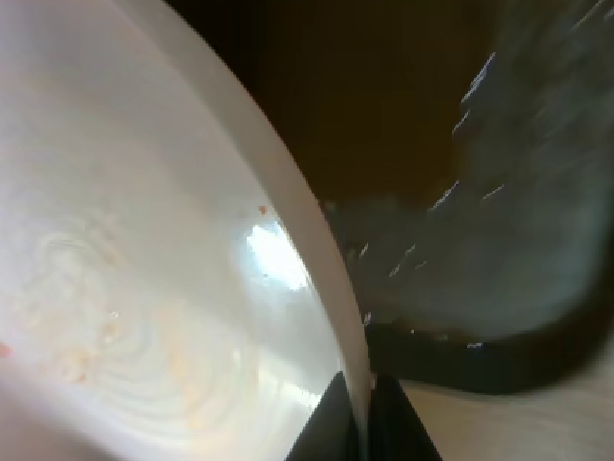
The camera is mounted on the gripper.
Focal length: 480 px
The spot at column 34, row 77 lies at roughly 13 cm from the camera.
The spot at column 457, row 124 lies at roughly 15 cm from the camera.
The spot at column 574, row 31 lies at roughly 13 cm from the camera.
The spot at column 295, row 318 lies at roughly 12 cm from the camera.
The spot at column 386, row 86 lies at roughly 16 cm from the camera.
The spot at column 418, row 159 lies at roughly 16 cm from the camera.
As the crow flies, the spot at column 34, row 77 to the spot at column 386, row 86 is 10 cm.
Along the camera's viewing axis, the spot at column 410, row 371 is 20 cm out.
